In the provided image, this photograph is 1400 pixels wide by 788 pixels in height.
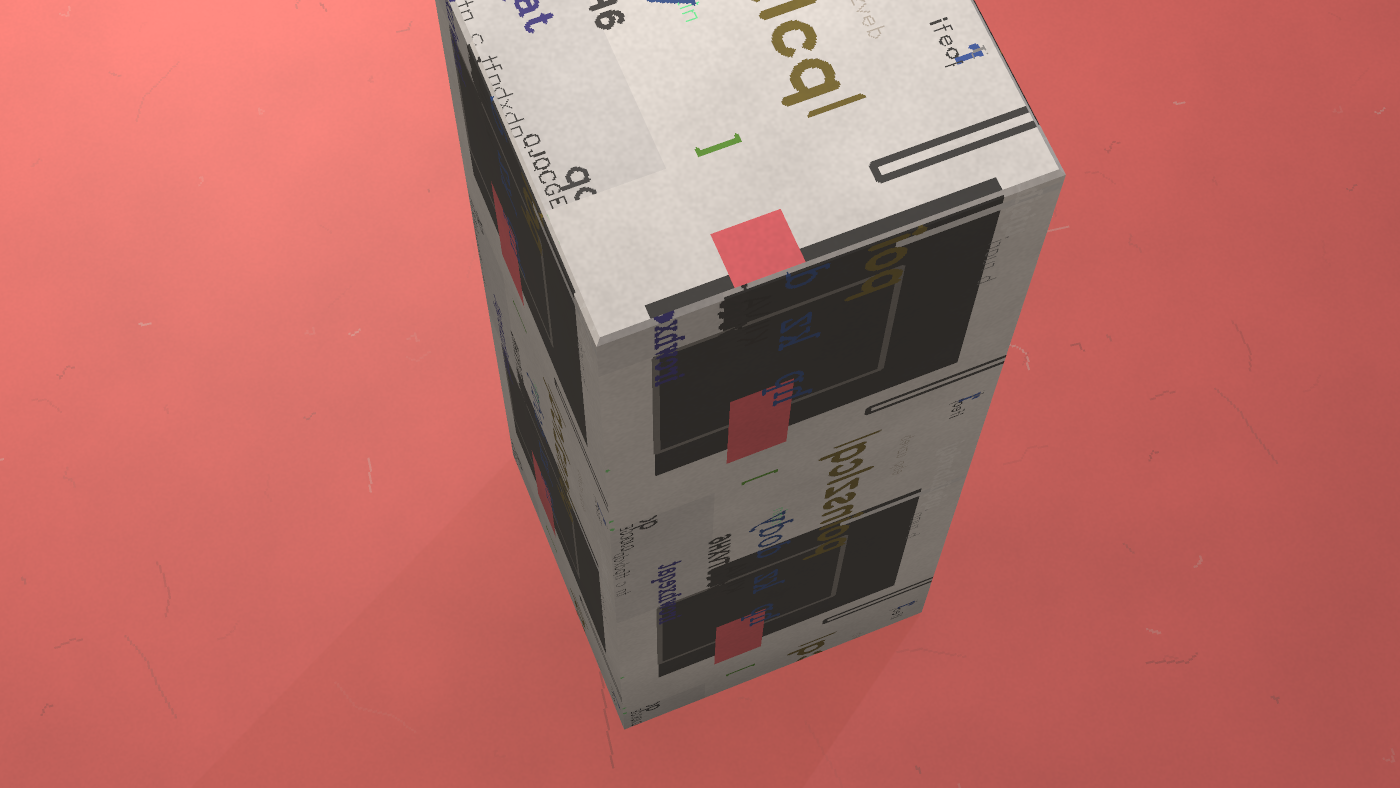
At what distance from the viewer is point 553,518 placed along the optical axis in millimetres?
481

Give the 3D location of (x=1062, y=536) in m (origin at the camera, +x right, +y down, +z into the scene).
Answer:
(0.080, 0.031, 0.520)

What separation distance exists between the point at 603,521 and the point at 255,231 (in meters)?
0.190

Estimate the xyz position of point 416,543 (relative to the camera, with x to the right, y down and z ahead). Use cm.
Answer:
(-6.2, 3.3, 51.7)

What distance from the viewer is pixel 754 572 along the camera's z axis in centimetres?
43.6

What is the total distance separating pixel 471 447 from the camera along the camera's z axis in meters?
0.526

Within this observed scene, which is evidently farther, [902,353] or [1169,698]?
[1169,698]

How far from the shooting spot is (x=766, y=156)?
1.065 ft

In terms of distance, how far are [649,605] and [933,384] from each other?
77 mm

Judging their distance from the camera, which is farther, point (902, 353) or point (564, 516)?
point (564, 516)

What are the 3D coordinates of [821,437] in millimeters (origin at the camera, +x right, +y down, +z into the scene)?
(20, 7, 383)

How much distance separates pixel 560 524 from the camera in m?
0.470

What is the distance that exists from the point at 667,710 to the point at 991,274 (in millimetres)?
182

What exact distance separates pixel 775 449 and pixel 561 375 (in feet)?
0.122

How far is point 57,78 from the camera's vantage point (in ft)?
1.839

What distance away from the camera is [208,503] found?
0.520 metres

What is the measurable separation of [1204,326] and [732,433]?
20.8cm

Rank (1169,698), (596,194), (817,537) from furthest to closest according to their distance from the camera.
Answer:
(1169,698) > (817,537) > (596,194)

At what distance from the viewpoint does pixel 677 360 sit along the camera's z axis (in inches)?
12.97

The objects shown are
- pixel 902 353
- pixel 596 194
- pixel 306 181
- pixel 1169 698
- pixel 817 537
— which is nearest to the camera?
pixel 596 194

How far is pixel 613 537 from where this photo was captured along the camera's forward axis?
1.268 feet

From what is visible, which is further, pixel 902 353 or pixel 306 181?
pixel 306 181

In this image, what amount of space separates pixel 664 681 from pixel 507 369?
0.238ft
